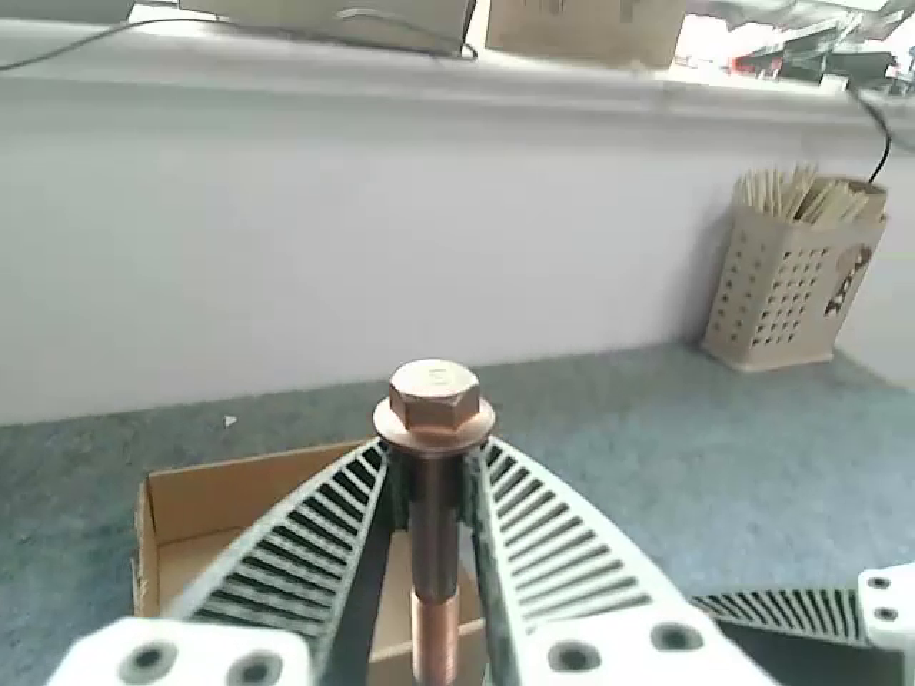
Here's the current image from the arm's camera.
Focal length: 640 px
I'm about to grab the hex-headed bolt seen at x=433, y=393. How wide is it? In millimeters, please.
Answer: 17 millimeters
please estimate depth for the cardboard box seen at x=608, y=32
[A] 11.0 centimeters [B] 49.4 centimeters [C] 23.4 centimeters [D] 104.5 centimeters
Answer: [B] 49.4 centimeters
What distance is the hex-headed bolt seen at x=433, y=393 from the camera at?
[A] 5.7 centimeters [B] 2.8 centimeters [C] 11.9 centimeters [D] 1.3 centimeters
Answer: [C] 11.9 centimeters
